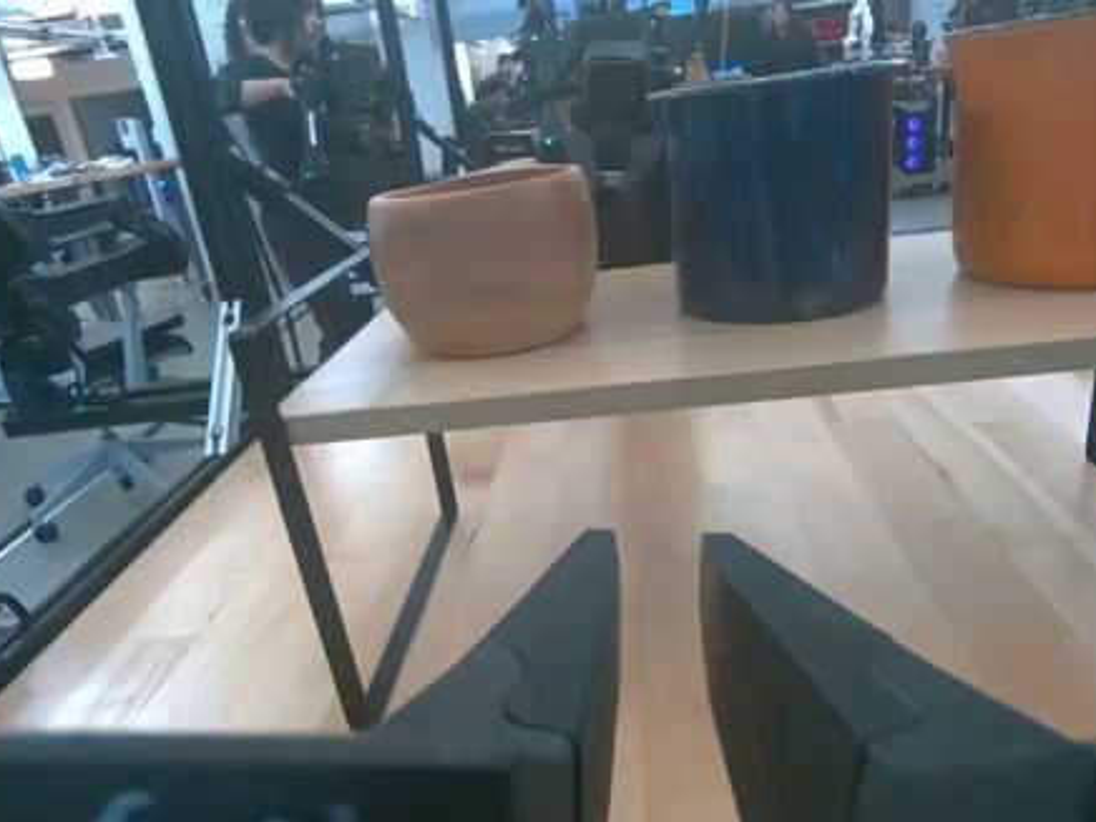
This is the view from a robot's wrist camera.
width (the dark navy mug) - 85 mm
